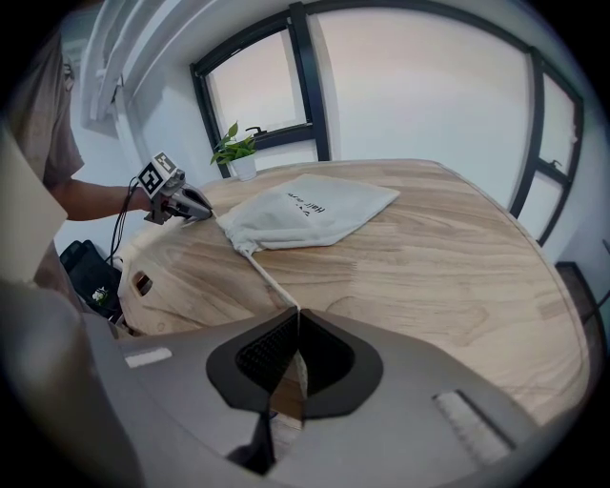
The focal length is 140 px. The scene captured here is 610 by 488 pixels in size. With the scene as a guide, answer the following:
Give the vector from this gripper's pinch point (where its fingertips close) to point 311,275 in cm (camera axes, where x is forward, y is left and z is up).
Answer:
(3.5, -1.3, 1.8)

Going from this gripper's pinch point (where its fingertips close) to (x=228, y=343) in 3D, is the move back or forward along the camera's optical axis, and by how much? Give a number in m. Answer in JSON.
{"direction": "back", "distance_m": 0.051}

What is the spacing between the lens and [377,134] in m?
0.712

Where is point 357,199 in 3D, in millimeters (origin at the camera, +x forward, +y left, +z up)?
(236, -90, 72)

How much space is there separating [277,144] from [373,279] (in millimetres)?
1074

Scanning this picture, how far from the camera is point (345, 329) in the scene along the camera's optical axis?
0.076 metres

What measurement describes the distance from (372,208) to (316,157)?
862 millimetres

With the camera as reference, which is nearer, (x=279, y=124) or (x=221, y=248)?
(x=221, y=248)

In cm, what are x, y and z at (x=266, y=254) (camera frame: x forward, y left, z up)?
(17.7, 4.9, -1.7)

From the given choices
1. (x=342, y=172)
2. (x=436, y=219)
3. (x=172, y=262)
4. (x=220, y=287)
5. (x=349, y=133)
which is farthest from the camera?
(x=349, y=133)

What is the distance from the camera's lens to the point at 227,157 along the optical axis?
0.482 m

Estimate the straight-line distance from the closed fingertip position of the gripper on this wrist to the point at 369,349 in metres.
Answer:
0.063

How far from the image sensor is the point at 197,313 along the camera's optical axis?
123 millimetres

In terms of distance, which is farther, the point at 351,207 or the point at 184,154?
the point at 184,154

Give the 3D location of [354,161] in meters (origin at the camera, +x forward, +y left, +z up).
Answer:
(0.515, -0.193, 0.318)

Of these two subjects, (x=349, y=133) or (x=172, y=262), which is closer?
(x=172, y=262)

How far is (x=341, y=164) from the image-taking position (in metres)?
0.505

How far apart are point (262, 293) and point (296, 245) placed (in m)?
0.070

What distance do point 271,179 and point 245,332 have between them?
51.1cm

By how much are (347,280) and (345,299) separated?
0.066 feet

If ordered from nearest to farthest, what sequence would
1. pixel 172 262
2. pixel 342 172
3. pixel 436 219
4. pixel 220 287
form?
pixel 220 287 < pixel 436 219 < pixel 172 262 < pixel 342 172

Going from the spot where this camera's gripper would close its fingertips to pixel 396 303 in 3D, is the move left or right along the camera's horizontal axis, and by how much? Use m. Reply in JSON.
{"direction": "right", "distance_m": 0.081}

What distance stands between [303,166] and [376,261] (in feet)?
1.836

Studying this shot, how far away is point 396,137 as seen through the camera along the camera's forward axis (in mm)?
685

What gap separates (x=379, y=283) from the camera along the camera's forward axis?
0.120 meters

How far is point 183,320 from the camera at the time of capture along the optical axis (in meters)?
0.117

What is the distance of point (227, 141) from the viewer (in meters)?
0.452
